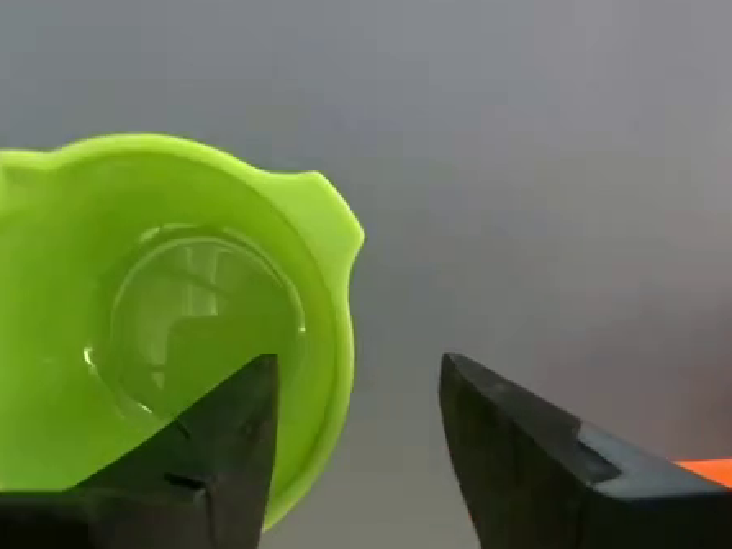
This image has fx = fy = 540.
Input: If the hand keeps moving straight where it points, how far until the fingertips are level with the green cup?
Output: 0.037 meters.
Input: If the jaws kept going straight ahead, would they pass within 0.03 meters of the green cup? Yes or no?
Output: No.
